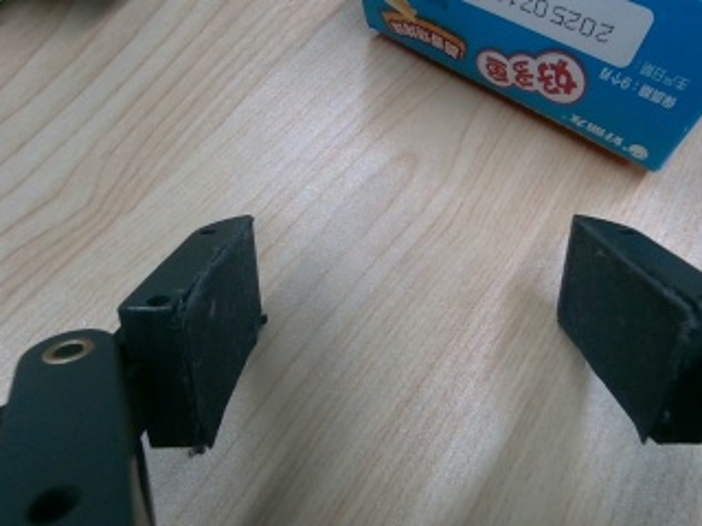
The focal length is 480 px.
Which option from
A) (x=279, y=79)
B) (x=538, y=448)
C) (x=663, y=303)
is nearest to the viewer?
(x=663, y=303)

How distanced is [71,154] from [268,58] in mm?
59

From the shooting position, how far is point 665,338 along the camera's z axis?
0.202 feet

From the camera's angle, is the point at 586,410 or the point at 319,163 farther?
the point at 319,163

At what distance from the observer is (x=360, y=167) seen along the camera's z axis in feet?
0.401

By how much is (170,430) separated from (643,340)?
7.0 centimetres

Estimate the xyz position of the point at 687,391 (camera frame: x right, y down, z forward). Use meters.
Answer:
(0.045, 0.017, 0.061)

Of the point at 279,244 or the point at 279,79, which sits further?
the point at 279,79

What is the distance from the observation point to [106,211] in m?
0.120

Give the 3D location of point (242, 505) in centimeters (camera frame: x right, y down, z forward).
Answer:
(-2.0, 4.5, 9.0)

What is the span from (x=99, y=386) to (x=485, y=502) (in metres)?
0.069

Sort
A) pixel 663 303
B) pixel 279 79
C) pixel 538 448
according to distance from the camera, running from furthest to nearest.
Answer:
1. pixel 279 79
2. pixel 538 448
3. pixel 663 303

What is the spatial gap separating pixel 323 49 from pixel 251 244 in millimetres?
80

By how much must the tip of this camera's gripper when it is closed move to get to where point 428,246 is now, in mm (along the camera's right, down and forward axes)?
(2, -6, 1)

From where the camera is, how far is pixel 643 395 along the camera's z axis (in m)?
0.066

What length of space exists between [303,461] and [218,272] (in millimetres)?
42

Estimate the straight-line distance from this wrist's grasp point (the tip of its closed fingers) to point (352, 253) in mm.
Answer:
17

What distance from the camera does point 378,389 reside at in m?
0.098

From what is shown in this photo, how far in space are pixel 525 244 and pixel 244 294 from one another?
0.066 meters

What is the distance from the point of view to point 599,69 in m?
0.101

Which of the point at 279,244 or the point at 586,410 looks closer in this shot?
the point at 586,410

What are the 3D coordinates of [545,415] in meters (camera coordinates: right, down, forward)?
(0.039, 0.031, 0.094)

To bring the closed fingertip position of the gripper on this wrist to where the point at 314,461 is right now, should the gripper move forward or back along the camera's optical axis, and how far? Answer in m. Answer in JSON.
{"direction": "back", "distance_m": 0.018}

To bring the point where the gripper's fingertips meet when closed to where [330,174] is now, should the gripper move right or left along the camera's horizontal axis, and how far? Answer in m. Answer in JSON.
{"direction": "left", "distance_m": 0.022}

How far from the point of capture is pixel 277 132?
0.128 meters

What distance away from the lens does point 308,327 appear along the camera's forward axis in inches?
4.12

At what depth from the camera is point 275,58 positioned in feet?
0.460
